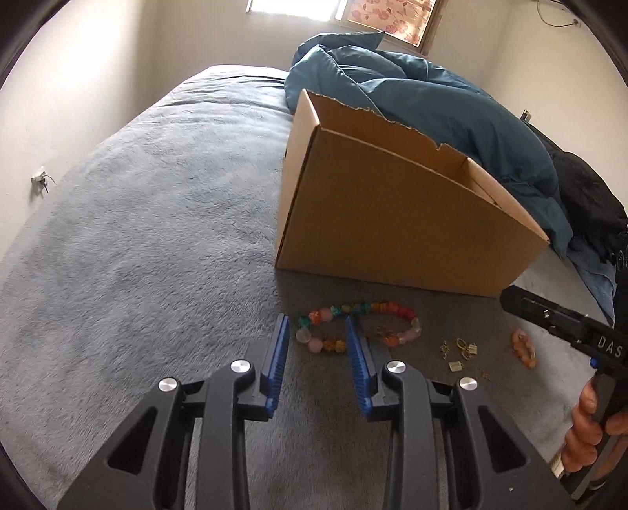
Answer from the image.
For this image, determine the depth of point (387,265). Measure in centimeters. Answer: Roughly 18.8 cm
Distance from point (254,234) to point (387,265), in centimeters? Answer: Roughly 11.4 cm
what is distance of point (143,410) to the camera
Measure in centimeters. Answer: Roughly 4.8 cm
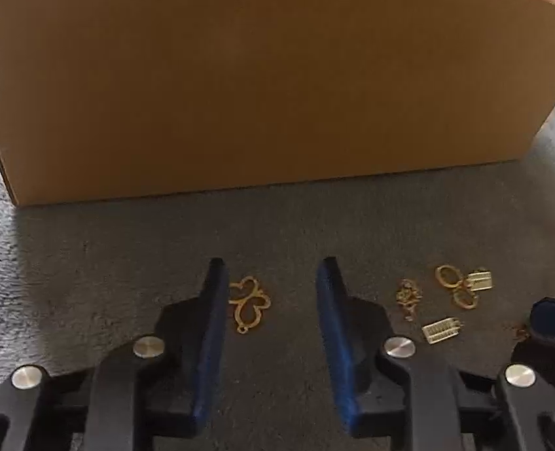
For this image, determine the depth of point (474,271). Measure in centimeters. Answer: Roughly 16.9 cm
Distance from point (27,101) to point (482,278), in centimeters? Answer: Roughly 19.2 cm
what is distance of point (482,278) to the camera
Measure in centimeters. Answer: Roughly 16.7 cm
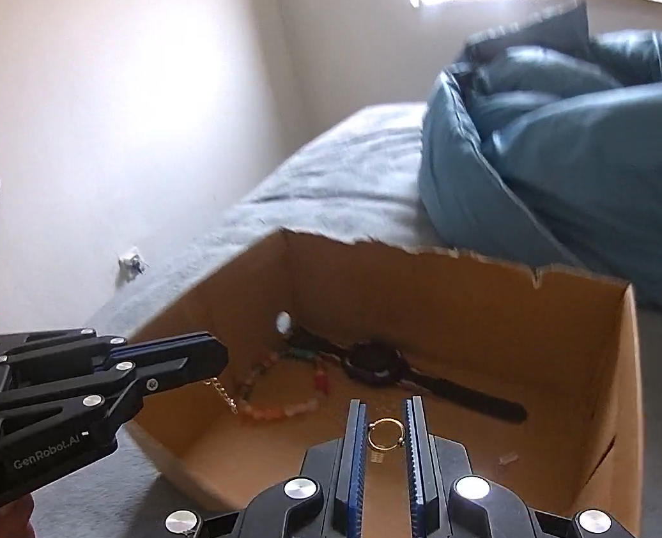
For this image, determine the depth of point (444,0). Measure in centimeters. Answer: Roughly 141.4 cm
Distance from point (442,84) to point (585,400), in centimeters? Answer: Roughly 50.2 cm
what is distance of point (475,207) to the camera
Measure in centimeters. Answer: Roughly 42.9 cm
